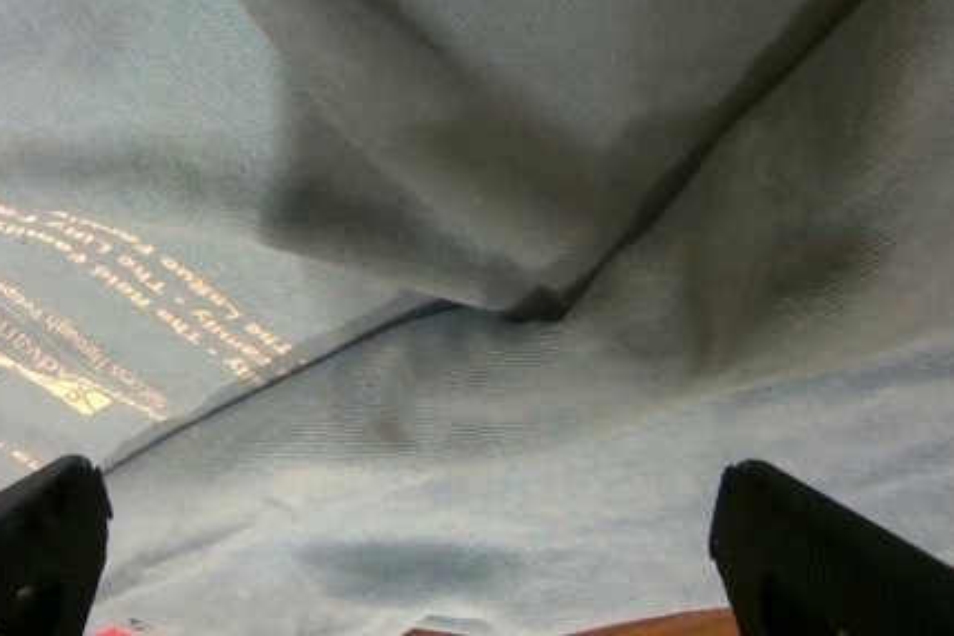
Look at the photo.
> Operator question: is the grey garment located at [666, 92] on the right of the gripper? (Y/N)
Y.
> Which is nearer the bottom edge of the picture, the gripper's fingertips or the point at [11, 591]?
The point at [11, 591].
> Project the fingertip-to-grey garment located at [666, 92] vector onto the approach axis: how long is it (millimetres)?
About 34 mm.
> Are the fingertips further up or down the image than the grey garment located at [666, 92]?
Down.
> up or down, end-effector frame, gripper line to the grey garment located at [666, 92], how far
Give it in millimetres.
Up by 46 mm.
